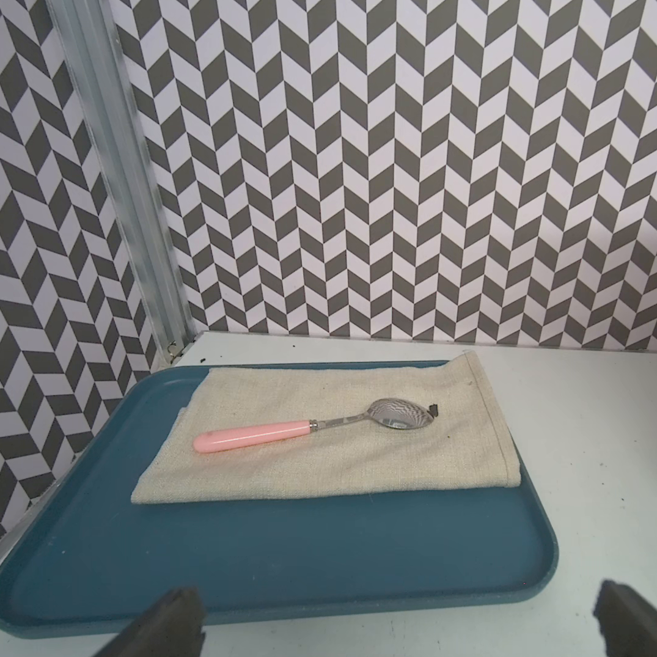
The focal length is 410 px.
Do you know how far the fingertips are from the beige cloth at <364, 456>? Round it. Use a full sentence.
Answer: The distance separating the beige cloth at <364, 456> from the fingertips is 20 centimetres.
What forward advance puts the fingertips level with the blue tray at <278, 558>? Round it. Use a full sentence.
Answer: Counting only the direction the gripper points, the blue tray at <278, 558> is ahead of the jaw tips by 11 centimetres.
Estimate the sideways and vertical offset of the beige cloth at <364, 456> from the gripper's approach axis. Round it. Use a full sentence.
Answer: In the tool frame, pointing the fingers straight at the beige cloth at <364, 456> calls for a shift of 1 centimetre left and 10 centimetres down.
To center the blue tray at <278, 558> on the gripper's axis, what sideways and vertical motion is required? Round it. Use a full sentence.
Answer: The sideways and vertical offset from the gripper's axis to the blue tray at <278, 558> is 6 centimetres left and 12 centimetres down.
